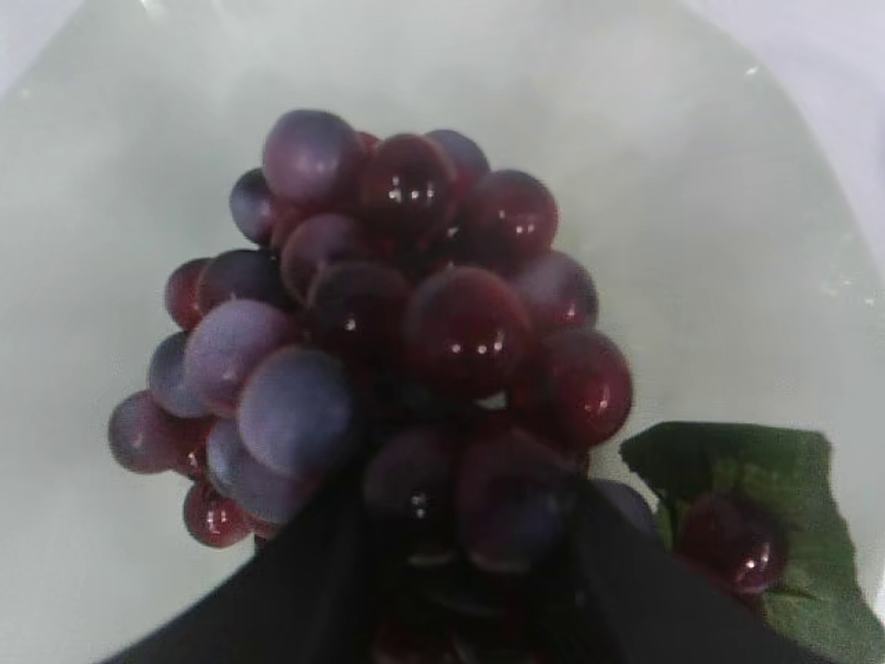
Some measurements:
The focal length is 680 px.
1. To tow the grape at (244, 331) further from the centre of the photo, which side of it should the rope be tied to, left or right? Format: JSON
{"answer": "left"}
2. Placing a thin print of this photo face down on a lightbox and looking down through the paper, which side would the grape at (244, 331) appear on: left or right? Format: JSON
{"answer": "right"}
